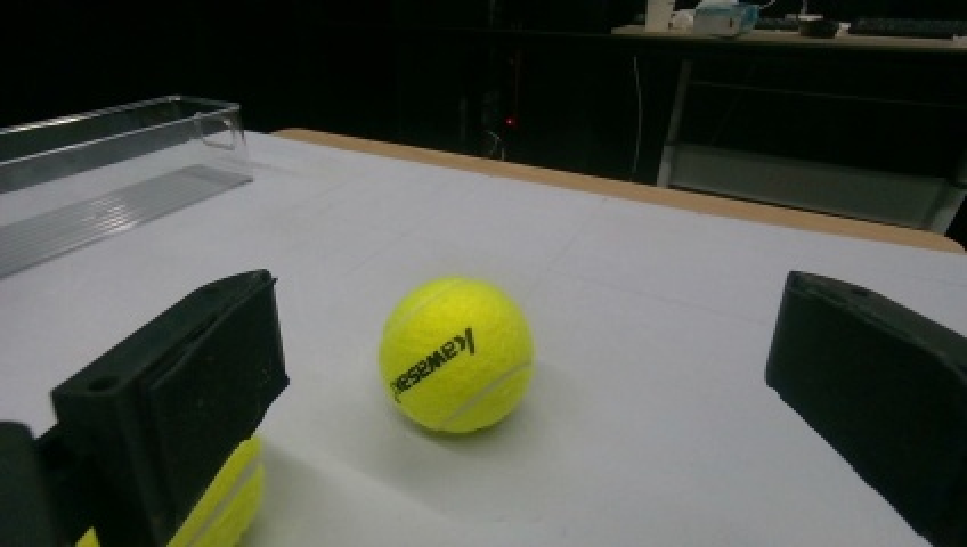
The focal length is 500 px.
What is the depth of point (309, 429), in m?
0.22
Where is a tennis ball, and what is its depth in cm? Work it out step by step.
Pixel: (457, 345)
Edges: (379, 355), (532, 355)
Apparent size = 532 − 379 = 153 px
Physical size ≈ 6.1 cm
Depth = focal length × physical size / apparent size = 500 × 6.1 / 153 = 19.9 cm
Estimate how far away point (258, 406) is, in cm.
7.9
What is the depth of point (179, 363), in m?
0.06
